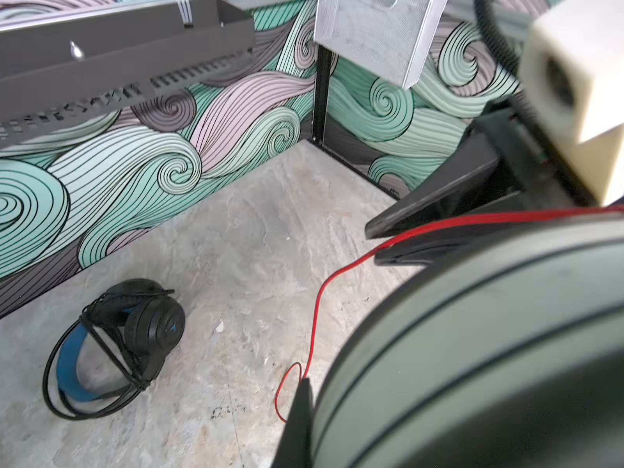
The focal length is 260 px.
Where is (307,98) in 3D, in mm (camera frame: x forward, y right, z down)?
(839, -13, -398)

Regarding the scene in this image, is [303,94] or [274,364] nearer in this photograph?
[274,364]

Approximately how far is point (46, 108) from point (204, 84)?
33.9 centimetres

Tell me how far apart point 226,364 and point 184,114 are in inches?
19.93

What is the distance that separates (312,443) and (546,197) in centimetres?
14.3

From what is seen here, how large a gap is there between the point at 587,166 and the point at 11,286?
32.82 inches

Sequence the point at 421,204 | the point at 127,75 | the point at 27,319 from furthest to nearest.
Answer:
the point at 27,319, the point at 127,75, the point at 421,204

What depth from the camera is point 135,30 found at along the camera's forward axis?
0.424 metres

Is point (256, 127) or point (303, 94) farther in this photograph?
point (303, 94)

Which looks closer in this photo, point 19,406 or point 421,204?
point 421,204

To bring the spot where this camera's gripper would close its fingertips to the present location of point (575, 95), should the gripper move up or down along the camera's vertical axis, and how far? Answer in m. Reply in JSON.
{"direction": "up", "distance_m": 0.097}

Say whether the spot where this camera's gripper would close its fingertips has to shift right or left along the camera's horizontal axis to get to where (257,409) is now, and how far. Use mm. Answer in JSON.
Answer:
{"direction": "left", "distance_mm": 96}

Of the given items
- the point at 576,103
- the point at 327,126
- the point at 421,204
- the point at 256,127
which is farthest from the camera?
the point at 327,126

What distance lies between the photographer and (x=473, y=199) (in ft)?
0.522

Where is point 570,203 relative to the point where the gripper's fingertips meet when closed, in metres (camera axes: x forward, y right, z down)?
(0.030, 0.122, -0.067)

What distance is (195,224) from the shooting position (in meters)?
0.674

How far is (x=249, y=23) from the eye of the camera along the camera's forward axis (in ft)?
1.394

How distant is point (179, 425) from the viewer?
43.3cm

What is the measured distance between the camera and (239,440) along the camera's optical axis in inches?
16.73

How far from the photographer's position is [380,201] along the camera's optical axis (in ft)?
2.498

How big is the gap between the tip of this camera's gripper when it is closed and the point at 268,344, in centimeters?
45.6

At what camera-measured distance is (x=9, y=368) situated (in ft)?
1.528

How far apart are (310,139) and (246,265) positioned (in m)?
0.529

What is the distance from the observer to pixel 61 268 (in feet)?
1.874

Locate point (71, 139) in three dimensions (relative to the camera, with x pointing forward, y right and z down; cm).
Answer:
(47.5, -42.6, -15.7)

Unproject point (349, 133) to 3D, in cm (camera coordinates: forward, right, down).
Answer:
(86.2, 12.2, -30.5)

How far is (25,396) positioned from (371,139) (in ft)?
3.049
